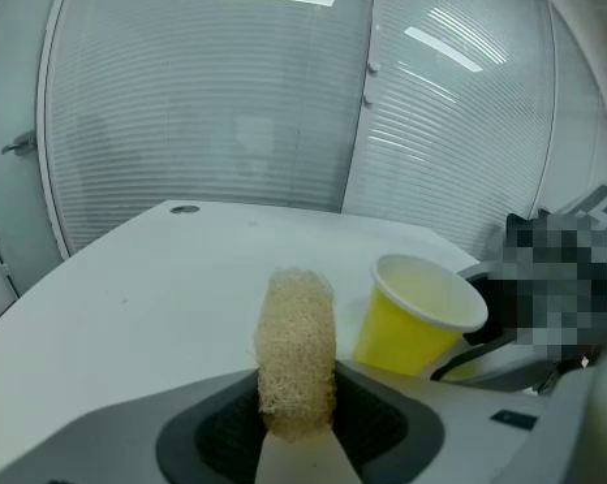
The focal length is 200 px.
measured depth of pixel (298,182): 56.5 cm
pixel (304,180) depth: 56.4 cm
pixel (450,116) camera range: 52.1 cm
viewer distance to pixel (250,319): 15.5 cm
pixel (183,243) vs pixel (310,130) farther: pixel (310,130)
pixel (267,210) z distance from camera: 47.0 cm
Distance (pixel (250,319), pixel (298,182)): 47.5 cm
